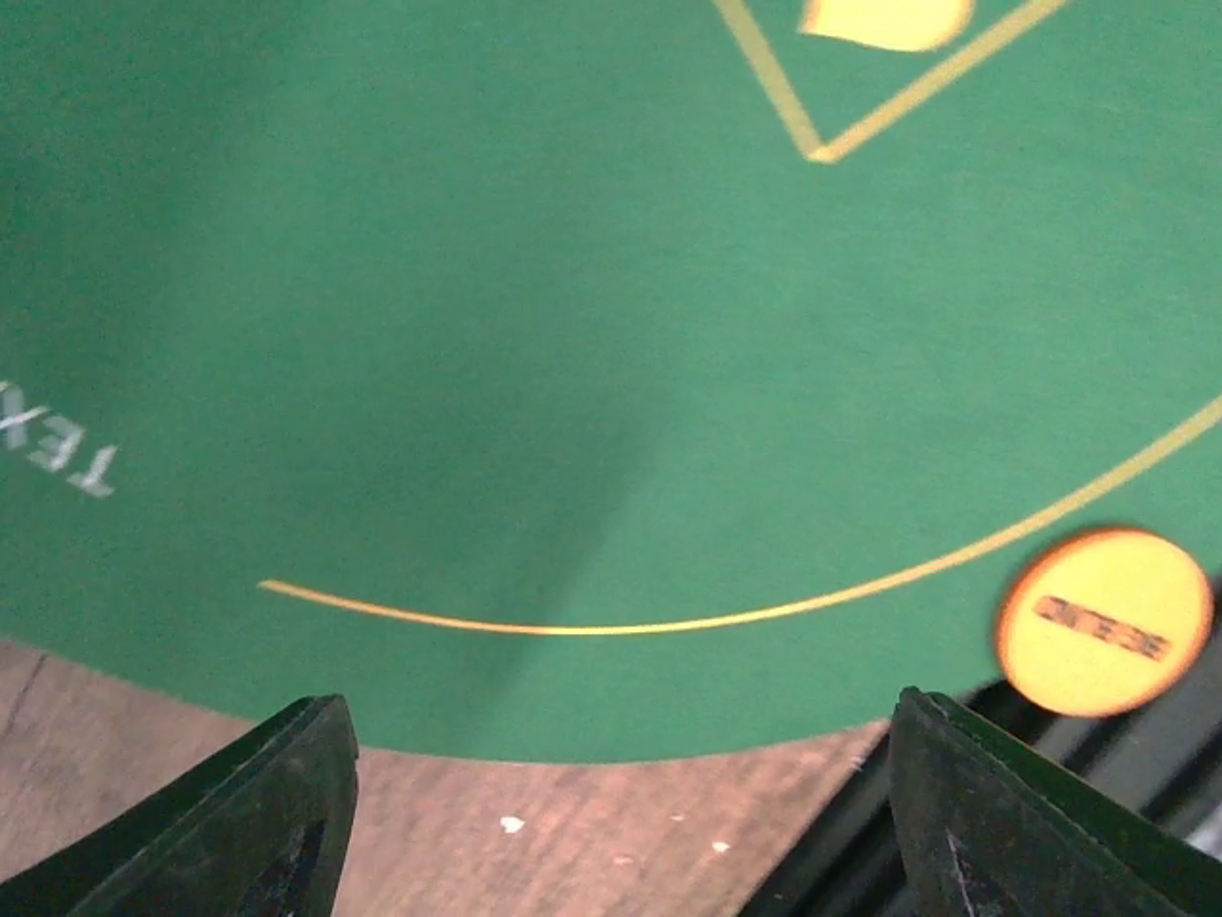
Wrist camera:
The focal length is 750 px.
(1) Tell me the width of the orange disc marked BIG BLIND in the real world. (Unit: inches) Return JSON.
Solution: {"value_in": 2}
